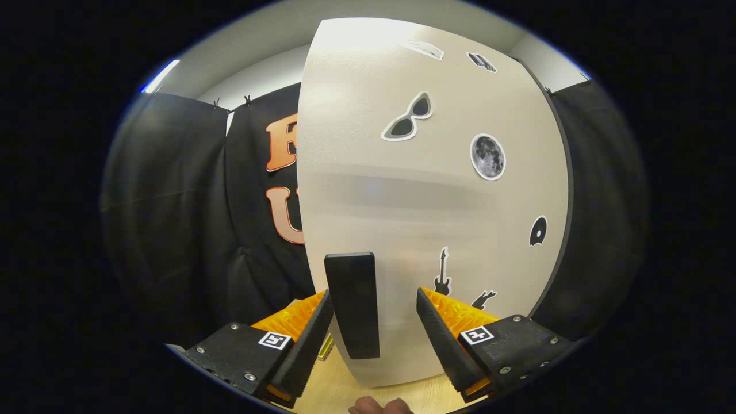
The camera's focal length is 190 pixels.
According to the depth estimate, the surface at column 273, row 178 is 0.715 meters from the camera.
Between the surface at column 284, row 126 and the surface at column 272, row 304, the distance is 1.015 meters.
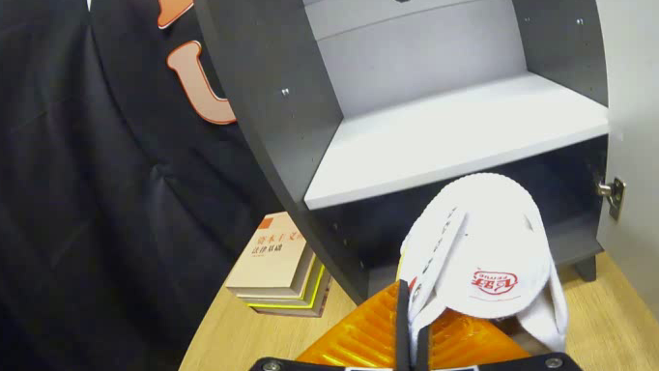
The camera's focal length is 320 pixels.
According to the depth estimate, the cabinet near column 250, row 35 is 0.288 meters from the camera.
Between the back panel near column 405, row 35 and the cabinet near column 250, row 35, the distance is 0.291 meters.
